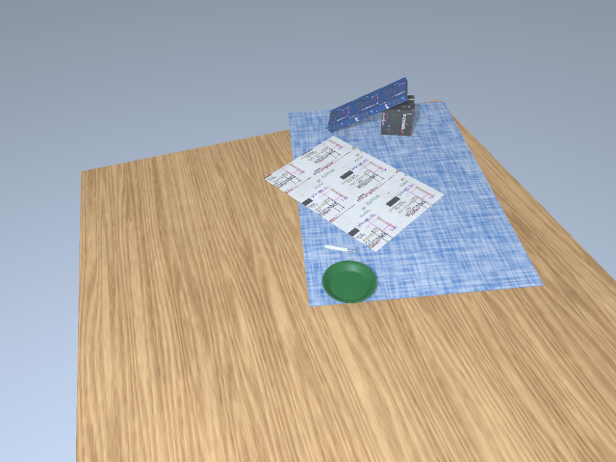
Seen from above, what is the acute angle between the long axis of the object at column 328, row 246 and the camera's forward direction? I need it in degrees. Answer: 73°
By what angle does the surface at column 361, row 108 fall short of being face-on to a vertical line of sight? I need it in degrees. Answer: 29°
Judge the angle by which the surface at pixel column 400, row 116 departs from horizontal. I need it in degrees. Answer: 90°
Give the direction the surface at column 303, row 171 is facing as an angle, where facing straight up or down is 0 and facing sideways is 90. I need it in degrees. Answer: 0°
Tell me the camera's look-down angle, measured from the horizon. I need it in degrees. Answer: 45°
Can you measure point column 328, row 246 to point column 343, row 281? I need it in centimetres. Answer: 7.9 cm
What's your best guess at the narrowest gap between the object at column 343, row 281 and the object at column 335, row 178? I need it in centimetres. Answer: 5.0 cm
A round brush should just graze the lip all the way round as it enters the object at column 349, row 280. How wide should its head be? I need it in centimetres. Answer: 8.2 cm
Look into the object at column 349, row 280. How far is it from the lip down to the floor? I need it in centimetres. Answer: 1.1 cm
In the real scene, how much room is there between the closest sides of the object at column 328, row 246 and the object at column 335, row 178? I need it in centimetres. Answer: 2.6 cm
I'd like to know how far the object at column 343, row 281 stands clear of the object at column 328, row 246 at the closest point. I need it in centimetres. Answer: 3.1 cm
